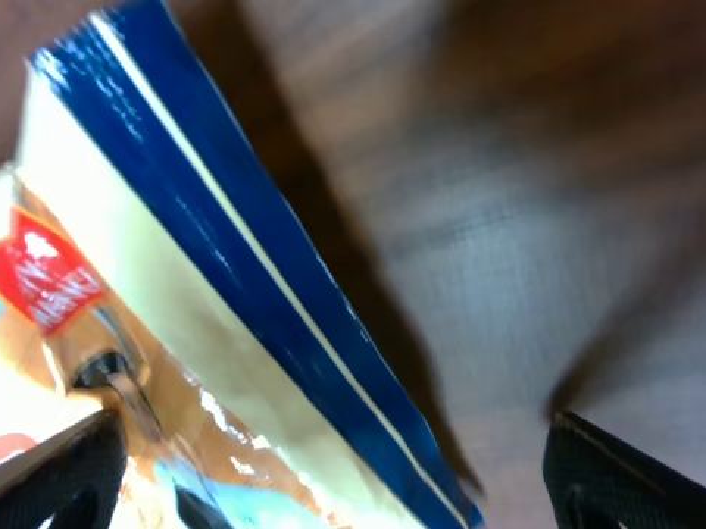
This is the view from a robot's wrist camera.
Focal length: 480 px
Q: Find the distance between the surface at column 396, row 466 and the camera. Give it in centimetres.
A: Estimated at 9.0cm.
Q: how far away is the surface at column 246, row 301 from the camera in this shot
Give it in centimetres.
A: That's 6.8cm.
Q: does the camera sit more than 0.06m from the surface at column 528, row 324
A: Yes.
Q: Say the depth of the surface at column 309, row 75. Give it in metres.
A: Looks like 0.065m.
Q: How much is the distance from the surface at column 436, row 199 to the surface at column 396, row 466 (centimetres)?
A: approx 5.1cm
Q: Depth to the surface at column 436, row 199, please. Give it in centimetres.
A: Somewhere near 7.3cm.
